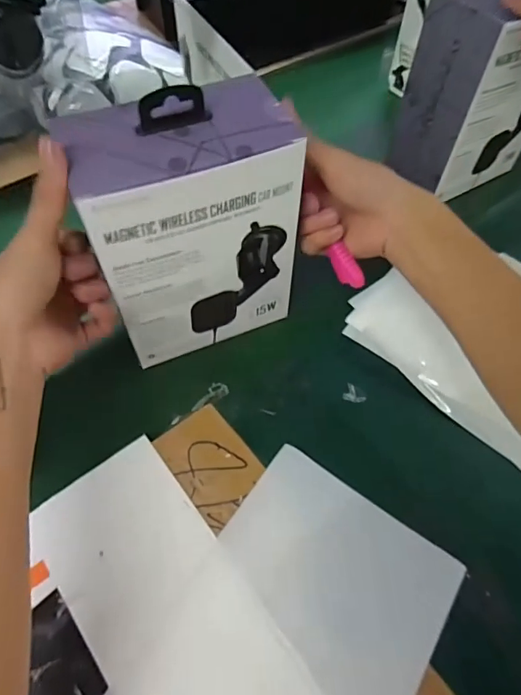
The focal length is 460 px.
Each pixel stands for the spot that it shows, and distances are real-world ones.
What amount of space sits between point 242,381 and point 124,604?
198 millimetres

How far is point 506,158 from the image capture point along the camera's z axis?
1.879 feet

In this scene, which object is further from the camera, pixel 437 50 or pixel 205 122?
pixel 437 50

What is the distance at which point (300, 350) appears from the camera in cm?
44.4

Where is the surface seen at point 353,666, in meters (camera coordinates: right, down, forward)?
(0.062, 0.212, 0.309)

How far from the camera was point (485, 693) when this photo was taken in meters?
0.31

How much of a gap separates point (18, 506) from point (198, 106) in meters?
0.26

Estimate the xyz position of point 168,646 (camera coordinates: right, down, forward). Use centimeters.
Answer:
(-6.1, 19.8, 30.9)

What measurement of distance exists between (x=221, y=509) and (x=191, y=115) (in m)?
0.28

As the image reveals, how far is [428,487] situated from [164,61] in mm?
587

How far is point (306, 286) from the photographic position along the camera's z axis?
0.46 meters

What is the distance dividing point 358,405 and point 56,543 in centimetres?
26.0

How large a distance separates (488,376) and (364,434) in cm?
11.7

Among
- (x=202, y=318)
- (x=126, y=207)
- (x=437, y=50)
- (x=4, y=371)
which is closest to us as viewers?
(x=4, y=371)

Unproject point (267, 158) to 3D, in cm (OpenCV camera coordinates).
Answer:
(0.5, -12.1, 29.8)

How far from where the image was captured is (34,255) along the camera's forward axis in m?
0.27

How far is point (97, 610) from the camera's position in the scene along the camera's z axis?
317 mm

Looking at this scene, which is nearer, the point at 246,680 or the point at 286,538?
the point at 246,680

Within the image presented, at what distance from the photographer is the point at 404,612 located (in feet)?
1.07

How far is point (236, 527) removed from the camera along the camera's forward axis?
1.142 ft

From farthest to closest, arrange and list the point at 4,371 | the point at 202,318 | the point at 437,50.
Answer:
the point at 437,50, the point at 202,318, the point at 4,371

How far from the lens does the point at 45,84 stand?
55.9 cm
